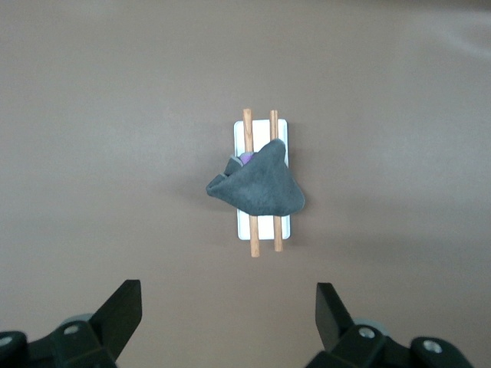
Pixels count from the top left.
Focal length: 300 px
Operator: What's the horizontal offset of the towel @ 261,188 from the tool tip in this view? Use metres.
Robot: 0.031 metres to the right
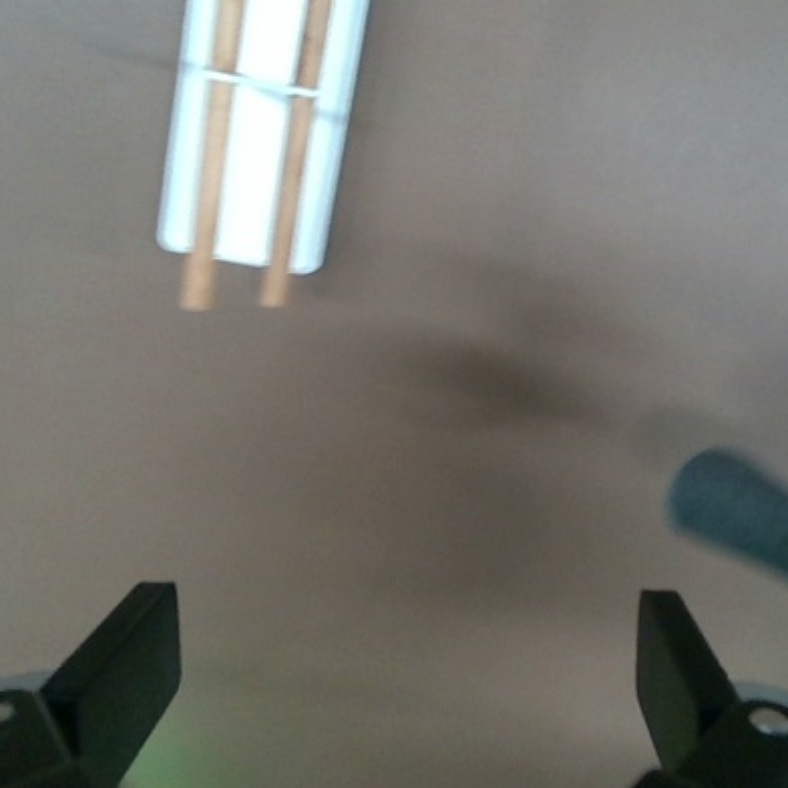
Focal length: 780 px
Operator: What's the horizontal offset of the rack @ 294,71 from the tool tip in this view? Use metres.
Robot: 0.080 metres to the left
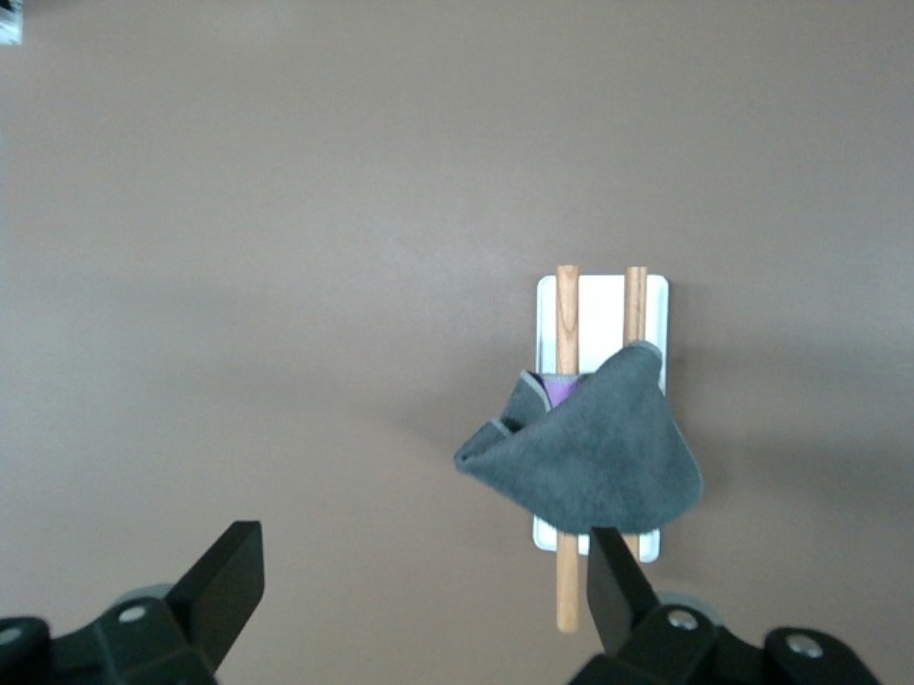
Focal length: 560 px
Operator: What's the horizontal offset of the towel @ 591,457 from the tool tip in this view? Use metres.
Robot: 0.092 metres to the right
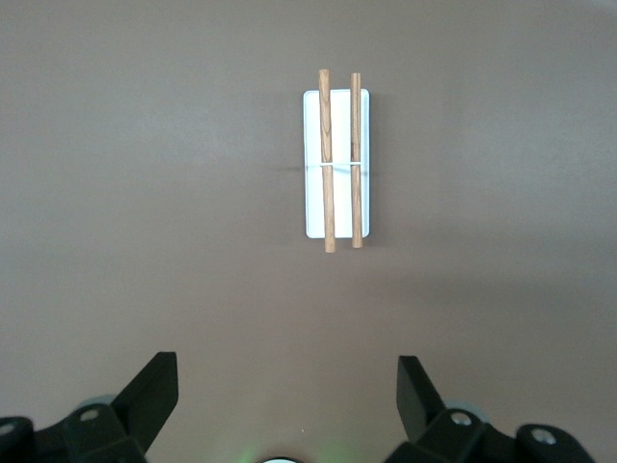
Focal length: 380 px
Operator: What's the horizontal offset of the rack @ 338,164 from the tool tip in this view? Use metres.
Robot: 0.048 metres to the right
